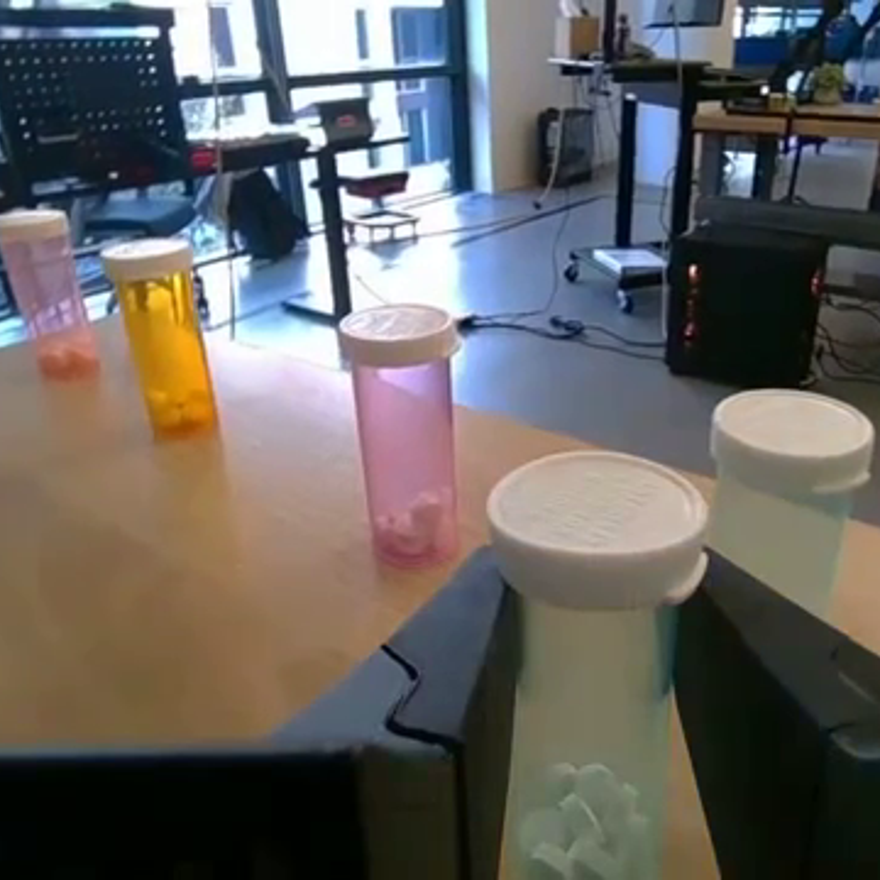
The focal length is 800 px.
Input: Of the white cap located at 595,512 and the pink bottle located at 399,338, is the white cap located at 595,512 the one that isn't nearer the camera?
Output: no
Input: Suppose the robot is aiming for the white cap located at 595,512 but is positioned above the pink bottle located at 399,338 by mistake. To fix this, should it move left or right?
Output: right
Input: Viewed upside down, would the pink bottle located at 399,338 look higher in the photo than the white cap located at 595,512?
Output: no
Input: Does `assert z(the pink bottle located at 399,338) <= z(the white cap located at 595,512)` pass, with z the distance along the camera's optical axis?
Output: no
